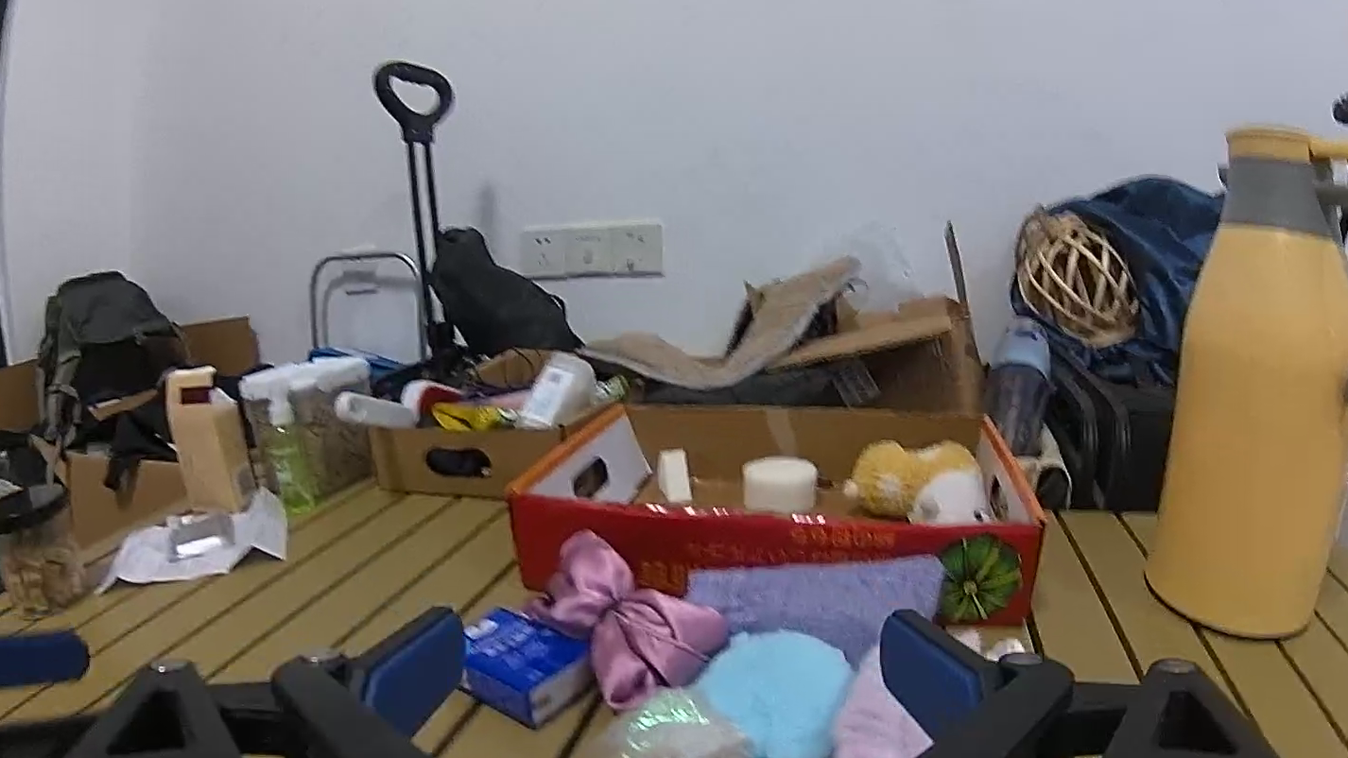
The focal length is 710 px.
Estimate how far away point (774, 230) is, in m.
1.08
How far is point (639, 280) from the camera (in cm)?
116.2
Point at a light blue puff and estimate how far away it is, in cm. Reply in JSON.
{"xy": [774, 701], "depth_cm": 29.4}
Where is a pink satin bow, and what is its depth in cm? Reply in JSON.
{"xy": [628, 621], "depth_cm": 33.6}
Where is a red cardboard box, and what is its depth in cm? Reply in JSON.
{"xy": [769, 541], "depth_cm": 39.6}
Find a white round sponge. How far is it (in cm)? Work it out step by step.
Location: (776, 484)
Edge pixels: (742, 485), (818, 485)
Apparent size = 818 - 742 = 76 px
Actual size ≈ 6.0 cm
Distance = focal length × actual size / apparent size = 710 × 6.0 / 76 = 56.1 cm
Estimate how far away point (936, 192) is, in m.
0.99
